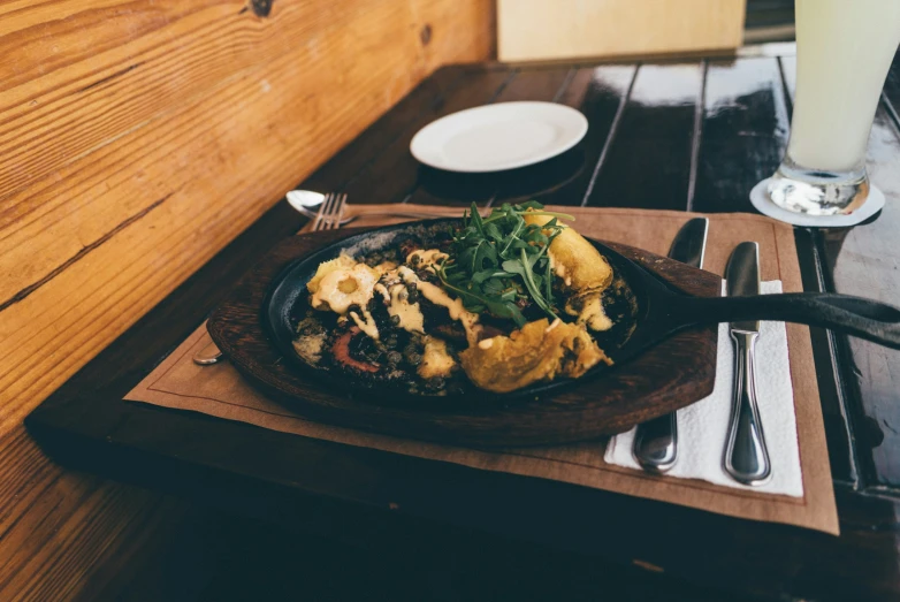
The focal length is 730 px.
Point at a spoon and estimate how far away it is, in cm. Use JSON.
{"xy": [315, 199], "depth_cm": 66.4}
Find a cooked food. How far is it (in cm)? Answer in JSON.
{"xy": [463, 305], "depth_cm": 41.8}
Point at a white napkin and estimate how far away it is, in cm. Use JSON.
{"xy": [718, 414], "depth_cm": 37.2}
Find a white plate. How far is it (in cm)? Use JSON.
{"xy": [497, 136], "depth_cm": 77.0}
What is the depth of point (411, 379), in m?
0.398
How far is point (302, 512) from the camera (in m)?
0.400
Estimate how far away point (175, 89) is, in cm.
61.4
